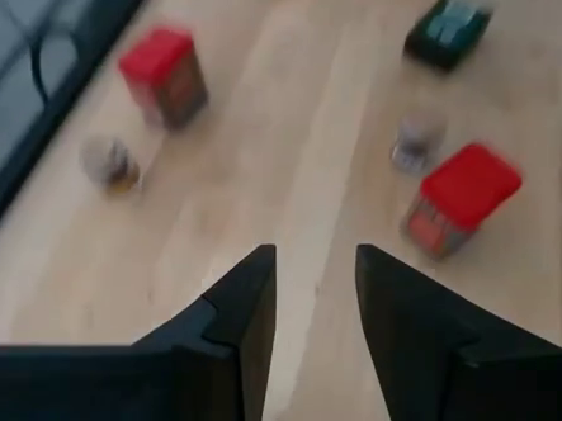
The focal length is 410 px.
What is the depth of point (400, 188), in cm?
37.7
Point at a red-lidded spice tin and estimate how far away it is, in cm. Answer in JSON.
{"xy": [473, 181], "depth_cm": 28.6}
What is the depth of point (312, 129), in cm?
41.3
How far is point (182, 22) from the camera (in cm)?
49.7
